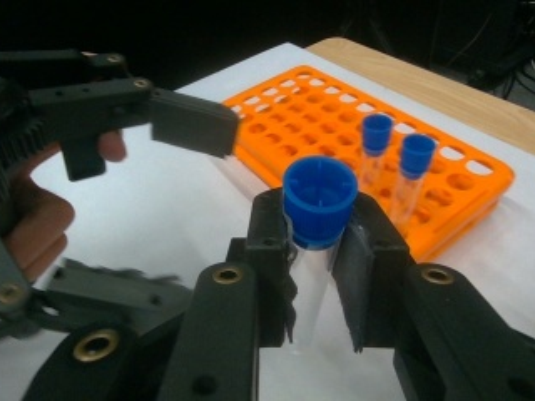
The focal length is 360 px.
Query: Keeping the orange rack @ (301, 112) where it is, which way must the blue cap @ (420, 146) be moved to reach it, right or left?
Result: left
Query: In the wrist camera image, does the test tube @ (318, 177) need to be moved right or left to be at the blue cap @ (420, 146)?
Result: right
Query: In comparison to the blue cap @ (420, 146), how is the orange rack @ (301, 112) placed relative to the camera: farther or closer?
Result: farther
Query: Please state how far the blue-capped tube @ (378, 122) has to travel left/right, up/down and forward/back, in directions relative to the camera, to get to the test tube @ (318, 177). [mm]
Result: left 46 mm; down 36 mm; back 119 mm
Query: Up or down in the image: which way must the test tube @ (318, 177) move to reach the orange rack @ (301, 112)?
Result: up
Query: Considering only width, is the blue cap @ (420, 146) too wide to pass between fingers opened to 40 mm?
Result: no
